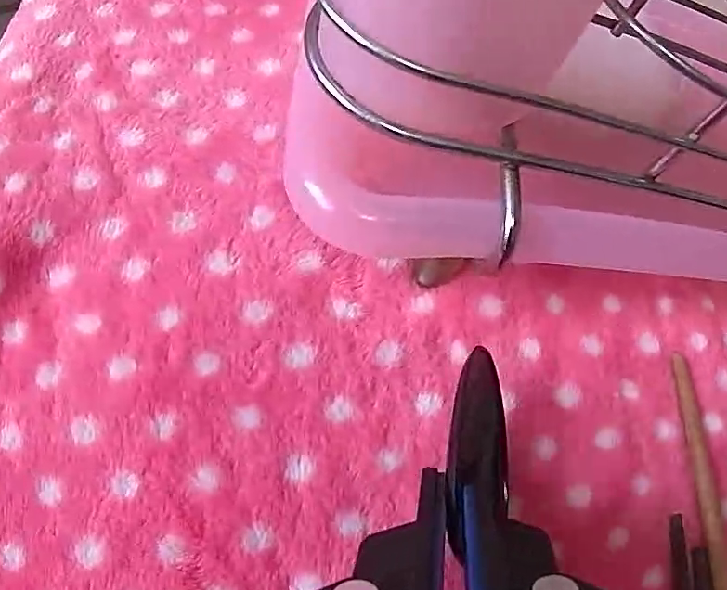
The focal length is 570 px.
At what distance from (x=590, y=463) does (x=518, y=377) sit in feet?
0.103

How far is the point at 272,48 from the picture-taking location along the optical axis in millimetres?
177

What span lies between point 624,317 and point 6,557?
7.22 inches

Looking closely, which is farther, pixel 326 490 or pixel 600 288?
pixel 600 288

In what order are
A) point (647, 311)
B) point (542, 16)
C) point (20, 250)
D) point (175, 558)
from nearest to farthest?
point (542, 16)
point (175, 558)
point (20, 250)
point (647, 311)

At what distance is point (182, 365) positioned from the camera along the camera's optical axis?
13.5cm

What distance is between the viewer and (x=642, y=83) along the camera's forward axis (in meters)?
0.154

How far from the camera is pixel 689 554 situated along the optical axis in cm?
13.3

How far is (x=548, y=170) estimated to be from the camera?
5.07 inches

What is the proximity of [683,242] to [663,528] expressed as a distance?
0.082 metres

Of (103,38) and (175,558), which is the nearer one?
(175,558)

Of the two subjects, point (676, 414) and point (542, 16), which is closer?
point (542, 16)

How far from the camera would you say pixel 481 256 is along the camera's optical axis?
131mm

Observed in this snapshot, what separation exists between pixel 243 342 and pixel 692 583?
5.58 inches

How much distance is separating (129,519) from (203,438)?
27 millimetres

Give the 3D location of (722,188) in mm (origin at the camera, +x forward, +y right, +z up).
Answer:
(140, 102, 33)

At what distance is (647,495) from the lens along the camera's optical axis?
0.139m

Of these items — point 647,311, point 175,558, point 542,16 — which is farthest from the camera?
point 647,311

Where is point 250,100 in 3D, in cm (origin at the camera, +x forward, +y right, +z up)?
(16.8, -3.6, 6.0)

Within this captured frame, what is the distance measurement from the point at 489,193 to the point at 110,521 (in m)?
0.116

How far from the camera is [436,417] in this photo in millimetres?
140

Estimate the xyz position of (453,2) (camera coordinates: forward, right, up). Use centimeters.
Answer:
(9.2, 1.4, 5.3)

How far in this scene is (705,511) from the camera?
137mm
